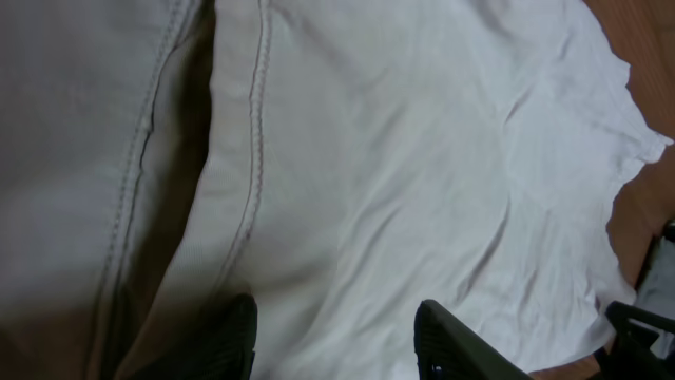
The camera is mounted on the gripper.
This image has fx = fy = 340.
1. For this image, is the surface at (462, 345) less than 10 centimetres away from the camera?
Yes
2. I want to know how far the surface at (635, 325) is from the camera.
29.4 centimetres
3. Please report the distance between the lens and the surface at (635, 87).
37.9 centimetres
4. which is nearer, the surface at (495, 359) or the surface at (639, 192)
The surface at (495, 359)
